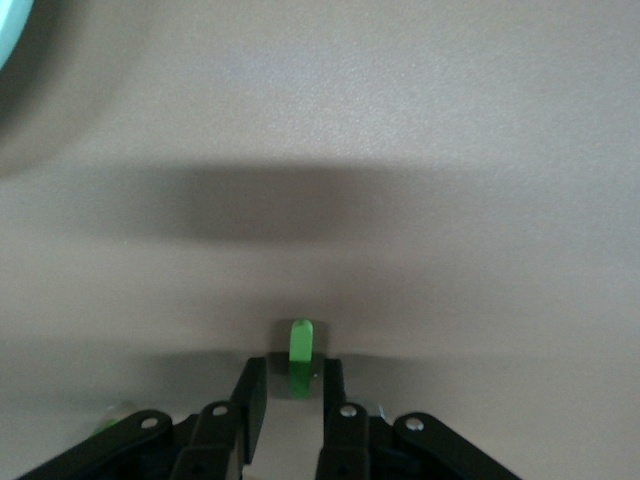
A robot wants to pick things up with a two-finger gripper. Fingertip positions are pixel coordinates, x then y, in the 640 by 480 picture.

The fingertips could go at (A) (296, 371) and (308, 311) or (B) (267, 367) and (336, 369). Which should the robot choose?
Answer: B

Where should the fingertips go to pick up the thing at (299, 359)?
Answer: [[264, 356], [339, 360]]

